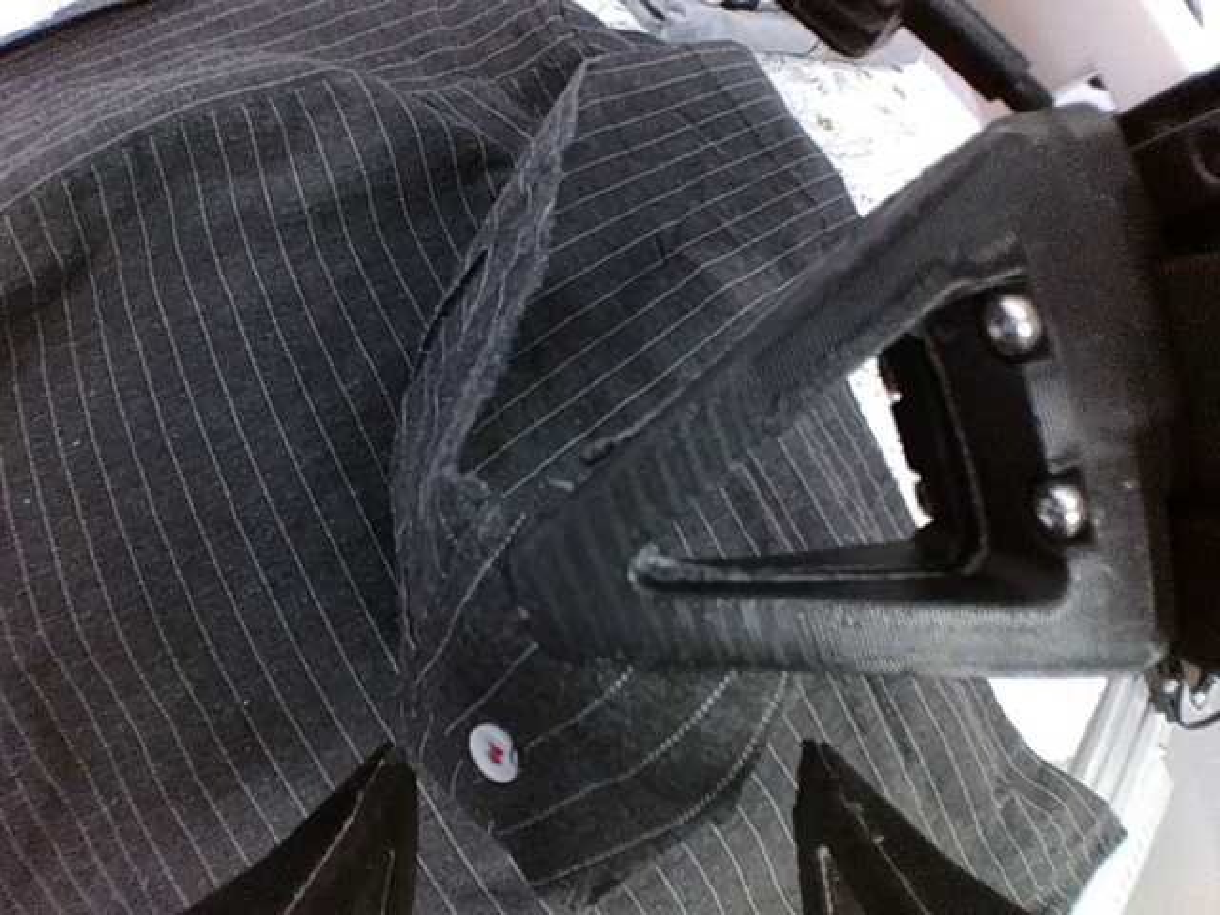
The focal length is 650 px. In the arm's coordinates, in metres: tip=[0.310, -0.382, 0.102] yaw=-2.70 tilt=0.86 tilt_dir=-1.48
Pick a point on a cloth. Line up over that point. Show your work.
Cloth: at (345, 262)
Spot straight below the gripper: (489, 728)
Offset right in the image: about -0.059 m
Offset up in the image: about 0.145 m
Image right, in the arm's axes = (cos(yaw), sin(yaw)) = (cos(-2.70), sin(-2.70)) = (-0.904, -0.427)
Image up, in the arm's axes = (-sin(yaw), cos(yaw)) = (0.427, -0.904)
Move = offset right * image right + offset up * image up = -0.059 * (-0.904, -0.427) + 0.145 * (0.427, -0.904) = (0.115, -0.106) m
Goal = tip + move = (0.310, -0.382) + (0.115, -0.106) = (0.425, -0.488) m
Distance to move = sqrt(0.115^2 + (-0.106)^2) = 0.156 m
Lined up already (within 0.02 m)? 0.156 >= 0.02, so no
